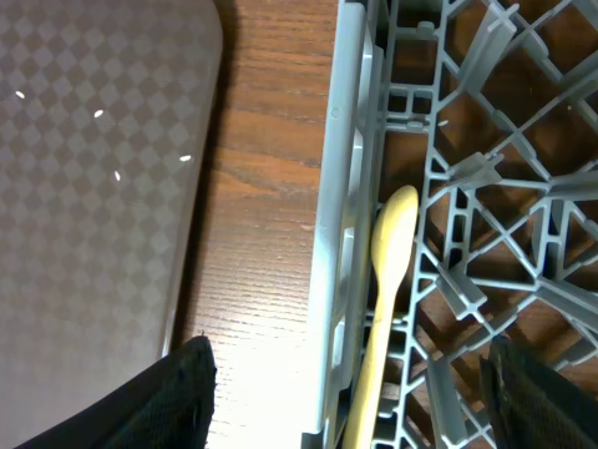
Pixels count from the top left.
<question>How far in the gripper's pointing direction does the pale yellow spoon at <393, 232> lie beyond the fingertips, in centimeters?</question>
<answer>11.6 cm</answer>
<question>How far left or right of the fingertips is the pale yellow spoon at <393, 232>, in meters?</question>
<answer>right 0.025 m</answer>
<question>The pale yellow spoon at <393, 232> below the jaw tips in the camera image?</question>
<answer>no</answer>
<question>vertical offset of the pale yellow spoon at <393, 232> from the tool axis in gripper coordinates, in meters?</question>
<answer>down 0.020 m</answer>
